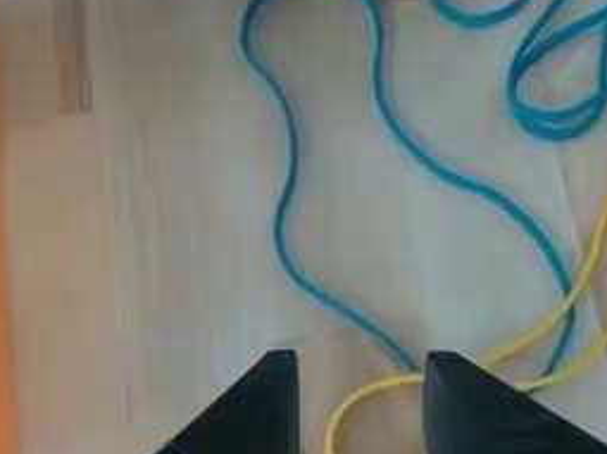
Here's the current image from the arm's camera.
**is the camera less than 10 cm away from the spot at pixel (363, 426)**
no

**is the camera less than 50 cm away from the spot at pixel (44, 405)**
yes

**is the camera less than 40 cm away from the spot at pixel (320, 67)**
yes

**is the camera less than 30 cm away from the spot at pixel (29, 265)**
yes

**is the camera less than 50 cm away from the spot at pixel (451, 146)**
yes

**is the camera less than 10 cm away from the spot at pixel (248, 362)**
no

